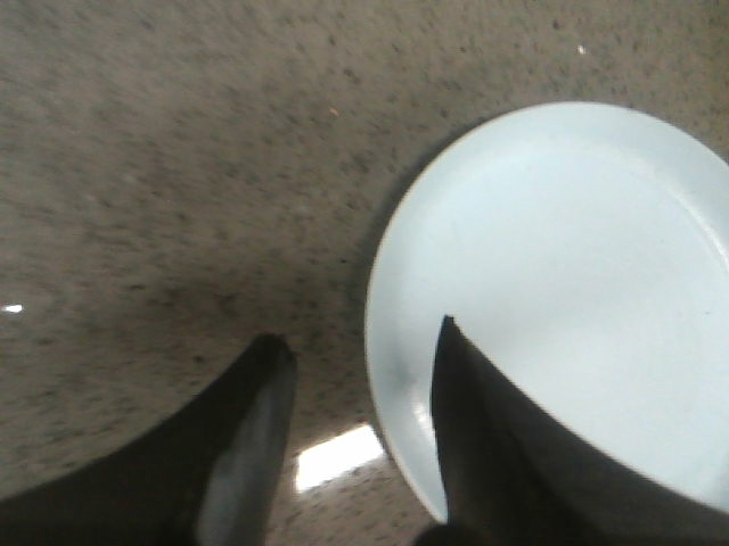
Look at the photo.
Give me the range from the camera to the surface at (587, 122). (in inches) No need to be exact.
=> 9
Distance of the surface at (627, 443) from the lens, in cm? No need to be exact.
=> 22
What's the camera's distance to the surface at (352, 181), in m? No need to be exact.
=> 0.22
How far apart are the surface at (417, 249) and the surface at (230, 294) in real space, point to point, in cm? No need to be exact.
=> 7
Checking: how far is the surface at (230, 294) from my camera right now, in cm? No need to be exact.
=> 21
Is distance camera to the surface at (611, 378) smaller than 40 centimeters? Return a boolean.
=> True
